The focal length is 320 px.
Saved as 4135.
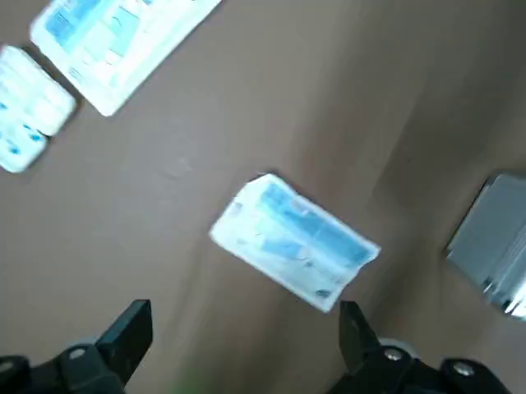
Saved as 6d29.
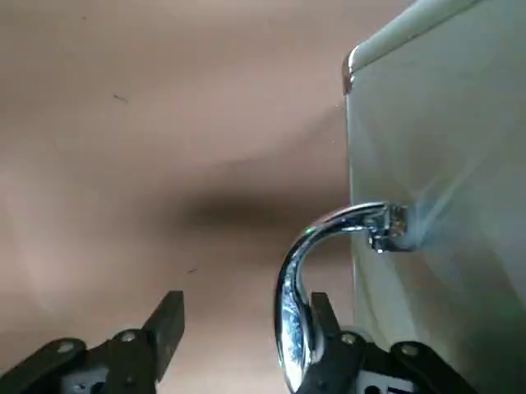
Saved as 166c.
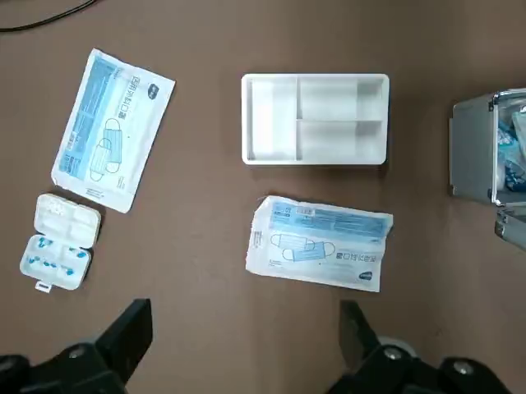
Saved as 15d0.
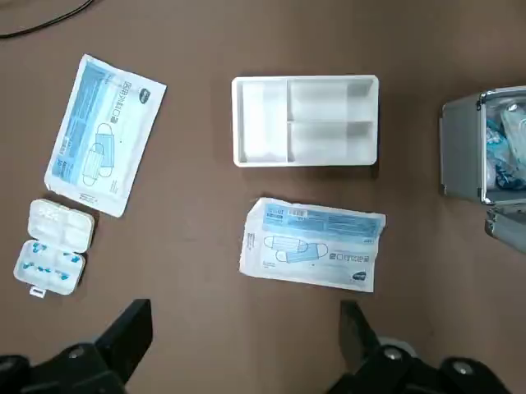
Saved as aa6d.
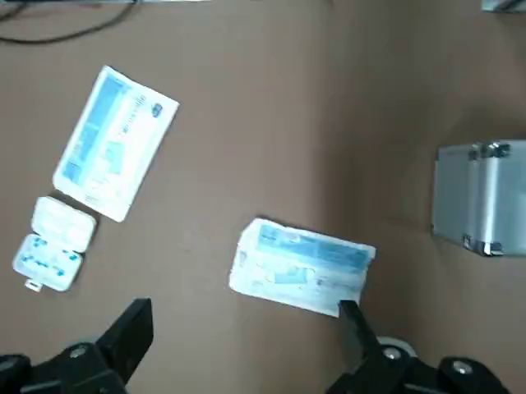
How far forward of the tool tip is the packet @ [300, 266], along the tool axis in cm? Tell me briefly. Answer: Roughly 41.2 cm.
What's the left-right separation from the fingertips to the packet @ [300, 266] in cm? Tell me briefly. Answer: Roughly 6.6 cm right.
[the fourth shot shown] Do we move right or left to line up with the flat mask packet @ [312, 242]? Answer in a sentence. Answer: Pretty sure it's right.
